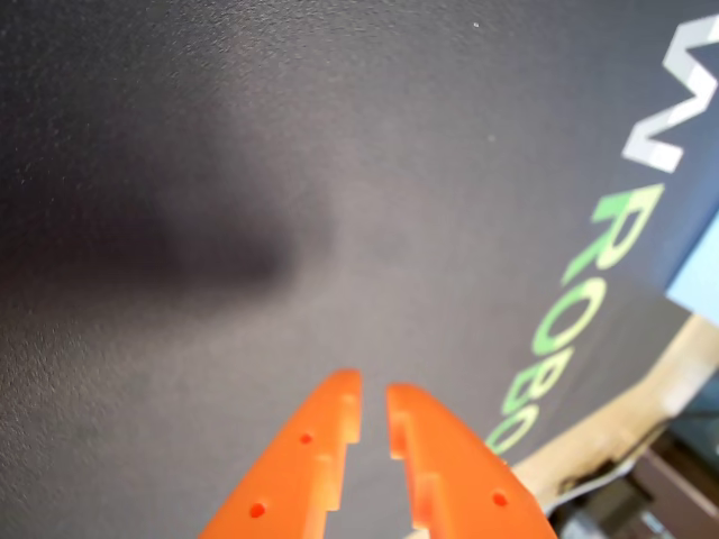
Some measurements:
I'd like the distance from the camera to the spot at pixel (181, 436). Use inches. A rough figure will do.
Maybe 6 in.

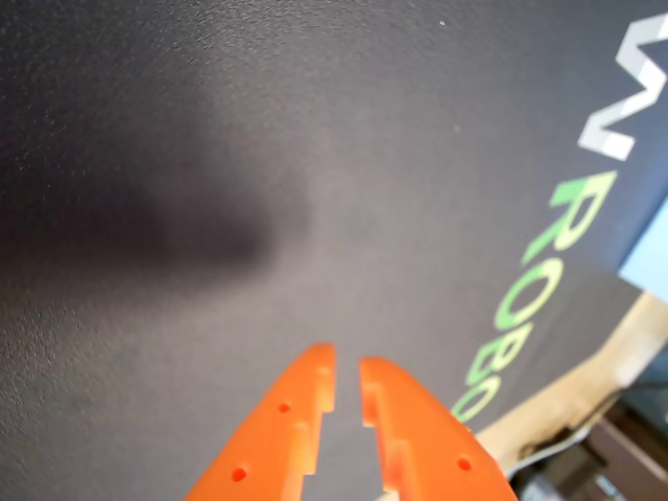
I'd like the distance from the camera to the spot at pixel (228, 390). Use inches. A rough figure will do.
Maybe 7 in.

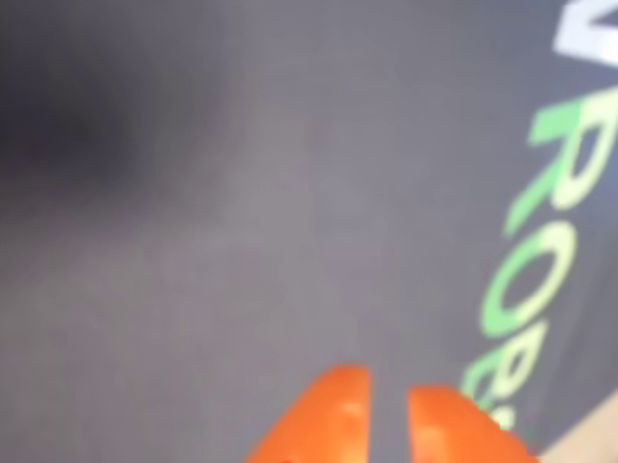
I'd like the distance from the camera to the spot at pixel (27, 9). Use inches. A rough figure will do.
Maybe 4 in.

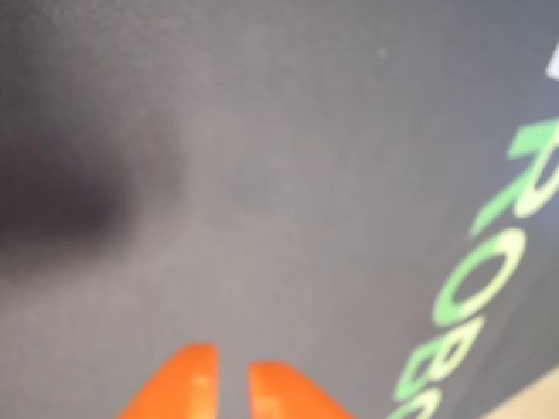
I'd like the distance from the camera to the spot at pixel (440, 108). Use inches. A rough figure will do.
Maybe 9 in.

